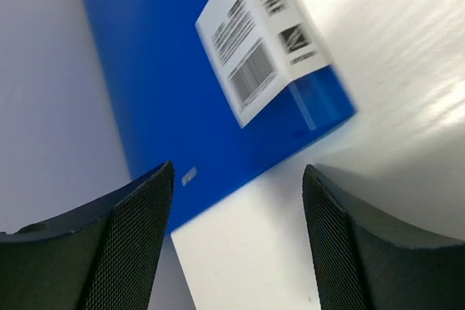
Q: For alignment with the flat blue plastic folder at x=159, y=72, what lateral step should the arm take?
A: 6.4 cm left
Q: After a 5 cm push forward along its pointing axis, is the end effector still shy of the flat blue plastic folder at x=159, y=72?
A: yes
